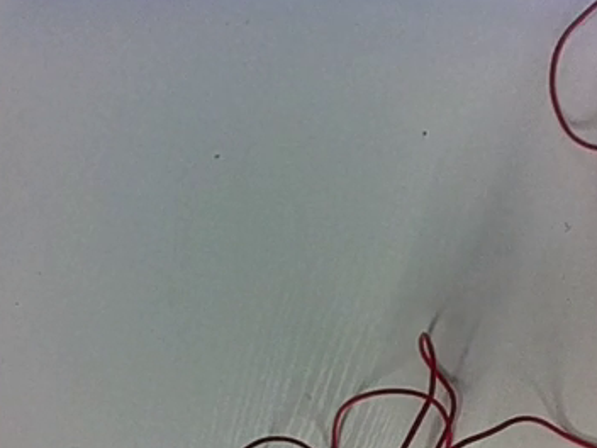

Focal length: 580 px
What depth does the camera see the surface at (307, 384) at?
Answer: roughly 23.2 centimetres
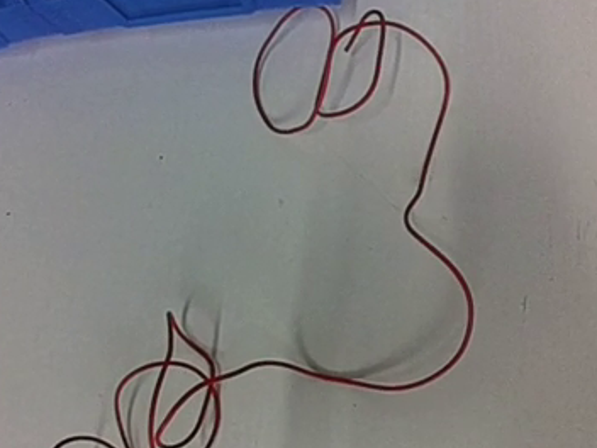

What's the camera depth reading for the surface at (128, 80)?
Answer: roughly 29.6 centimetres
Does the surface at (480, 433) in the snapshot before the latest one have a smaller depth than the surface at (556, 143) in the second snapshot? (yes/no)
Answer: yes
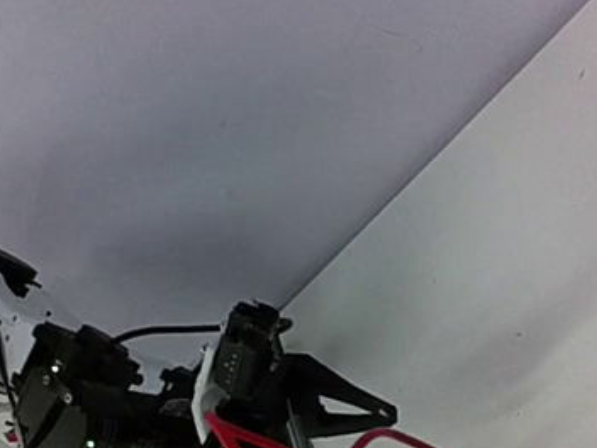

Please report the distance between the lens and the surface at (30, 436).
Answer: roughly 32.3 centimetres
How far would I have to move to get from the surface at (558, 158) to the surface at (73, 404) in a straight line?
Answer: roughly 51.3 centimetres
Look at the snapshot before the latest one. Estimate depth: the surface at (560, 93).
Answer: roughly 23.3 centimetres
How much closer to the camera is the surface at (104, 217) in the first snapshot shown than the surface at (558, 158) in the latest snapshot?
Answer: 27.3 centimetres
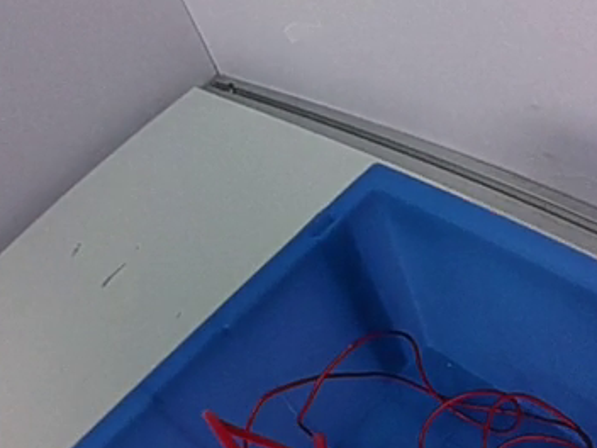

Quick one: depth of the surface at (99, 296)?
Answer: roughly 41.4 centimetres
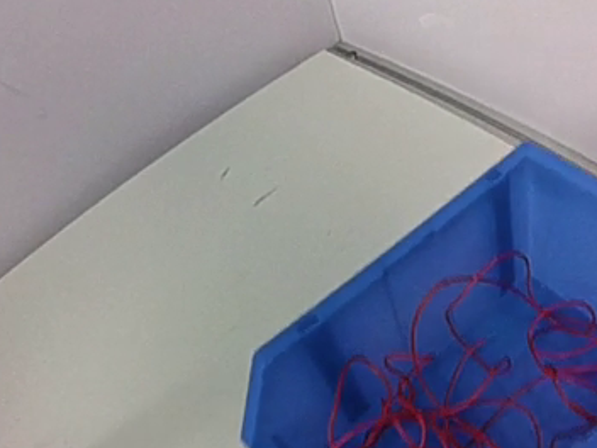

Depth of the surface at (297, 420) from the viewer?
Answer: roughly 31.8 centimetres
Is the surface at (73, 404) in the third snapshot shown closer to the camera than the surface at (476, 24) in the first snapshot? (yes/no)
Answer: no
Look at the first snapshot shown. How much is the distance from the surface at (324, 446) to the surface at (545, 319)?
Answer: roughly 10.1 centimetres
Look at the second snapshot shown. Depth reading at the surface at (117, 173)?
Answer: roughly 28.1 centimetres
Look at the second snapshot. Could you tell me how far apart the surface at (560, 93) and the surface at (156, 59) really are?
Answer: roughly 19.9 centimetres
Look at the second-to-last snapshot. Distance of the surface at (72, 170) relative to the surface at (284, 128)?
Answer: roughly 22.8 centimetres
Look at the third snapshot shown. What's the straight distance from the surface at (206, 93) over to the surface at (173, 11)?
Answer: roughly 10.3 centimetres
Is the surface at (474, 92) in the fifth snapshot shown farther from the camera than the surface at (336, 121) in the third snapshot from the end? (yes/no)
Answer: no
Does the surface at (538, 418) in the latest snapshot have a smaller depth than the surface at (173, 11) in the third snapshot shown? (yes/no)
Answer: yes
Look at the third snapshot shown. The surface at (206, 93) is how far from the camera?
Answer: roughly 64.5 centimetres
